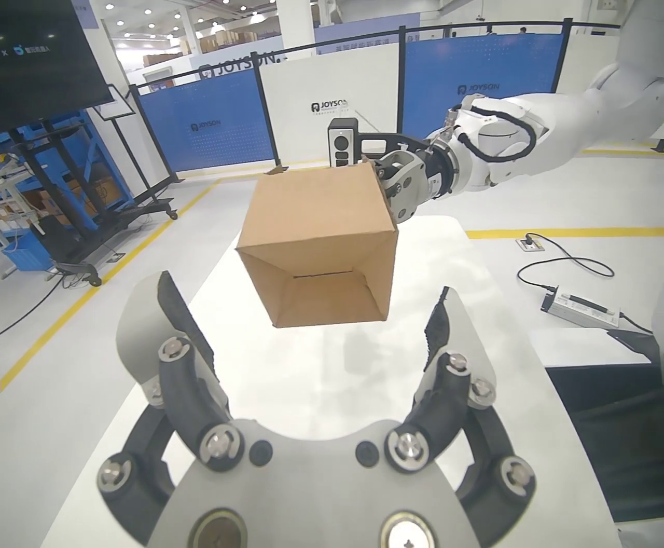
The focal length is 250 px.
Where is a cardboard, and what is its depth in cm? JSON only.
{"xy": [317, 244], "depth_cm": 12.7}
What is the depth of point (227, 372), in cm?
37.2
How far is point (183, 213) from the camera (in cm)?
247.5
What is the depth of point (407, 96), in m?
2.406
